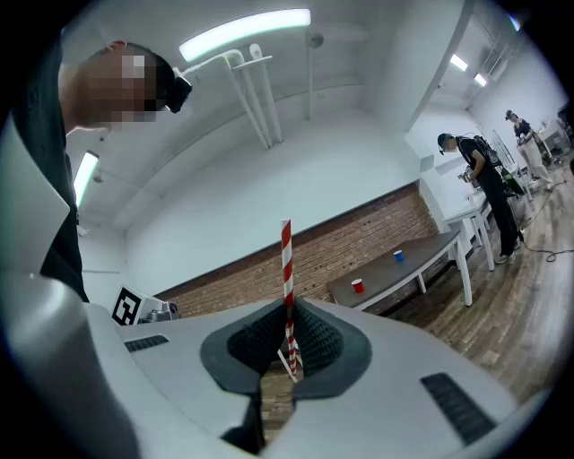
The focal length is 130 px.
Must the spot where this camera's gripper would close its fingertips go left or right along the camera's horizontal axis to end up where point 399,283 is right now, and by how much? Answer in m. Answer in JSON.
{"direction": "right", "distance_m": 0.753}

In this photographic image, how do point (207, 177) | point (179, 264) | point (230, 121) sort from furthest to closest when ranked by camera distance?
point (207, 177)
point (179, 264)
point (230, 121)

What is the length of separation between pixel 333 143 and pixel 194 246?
2.580 metres

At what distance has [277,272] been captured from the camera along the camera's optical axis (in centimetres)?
168.3

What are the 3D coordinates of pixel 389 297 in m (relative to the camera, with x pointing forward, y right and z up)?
(1.516, 1.397, -0.920)

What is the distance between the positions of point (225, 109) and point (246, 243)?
6.305ft

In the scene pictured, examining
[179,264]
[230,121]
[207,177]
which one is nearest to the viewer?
[230,121]

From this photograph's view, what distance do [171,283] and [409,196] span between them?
13.035ft

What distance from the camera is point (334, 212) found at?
159.6 centimetres

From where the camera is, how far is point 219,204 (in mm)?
1820

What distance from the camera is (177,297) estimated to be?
1.801 metres

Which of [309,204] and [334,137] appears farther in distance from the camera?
[334,137]

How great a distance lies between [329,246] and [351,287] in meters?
0.655

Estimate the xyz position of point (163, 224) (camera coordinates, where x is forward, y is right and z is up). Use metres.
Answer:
(1.926, -2.235, 0.111)

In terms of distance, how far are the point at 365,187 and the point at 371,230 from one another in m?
0.574

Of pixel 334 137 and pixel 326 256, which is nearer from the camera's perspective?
pixel 326 256

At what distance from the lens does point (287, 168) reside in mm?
1792

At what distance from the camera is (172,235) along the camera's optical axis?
1.855 metres

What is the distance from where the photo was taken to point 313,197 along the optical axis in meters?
1.665

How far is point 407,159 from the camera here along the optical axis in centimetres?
154.1

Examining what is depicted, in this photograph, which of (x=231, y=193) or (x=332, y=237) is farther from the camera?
(x=231, y=193)

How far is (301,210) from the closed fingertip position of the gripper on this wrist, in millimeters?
1584

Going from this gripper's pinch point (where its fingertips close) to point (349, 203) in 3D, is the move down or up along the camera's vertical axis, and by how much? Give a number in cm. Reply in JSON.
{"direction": "up", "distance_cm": 40.0}

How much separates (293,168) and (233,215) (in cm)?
104.0

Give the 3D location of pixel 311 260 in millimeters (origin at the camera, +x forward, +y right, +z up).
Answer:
(1654, 286, -370)

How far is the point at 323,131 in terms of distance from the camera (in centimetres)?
186.2

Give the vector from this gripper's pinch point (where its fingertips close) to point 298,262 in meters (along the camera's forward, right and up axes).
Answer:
(1.566, 0.126, -0.342)
